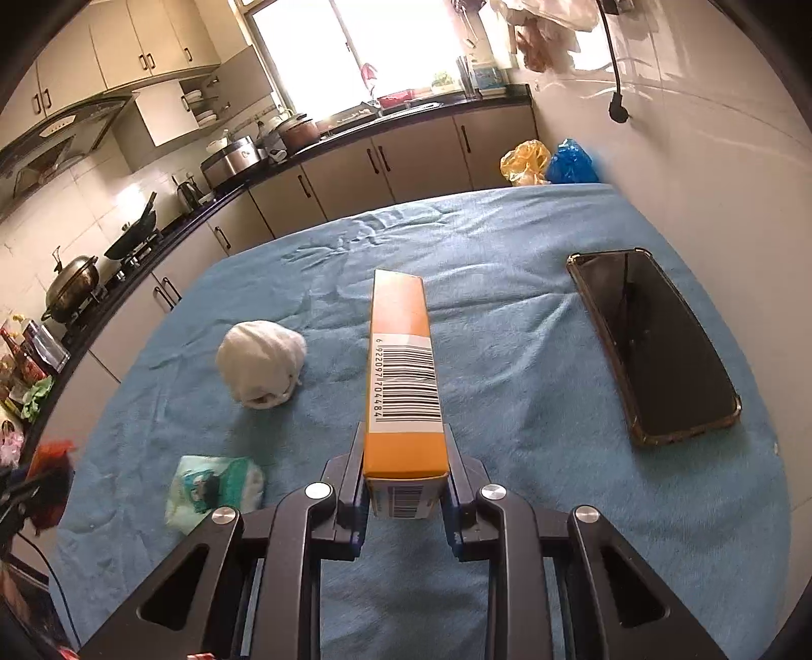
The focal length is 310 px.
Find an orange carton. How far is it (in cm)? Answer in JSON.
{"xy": [404, 445], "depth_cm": 8.7}
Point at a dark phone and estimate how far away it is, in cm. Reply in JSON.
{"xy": [649, 363], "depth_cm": 13.2}
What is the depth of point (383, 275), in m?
0.15
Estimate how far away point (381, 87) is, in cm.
131.2
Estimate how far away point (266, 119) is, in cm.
145.0
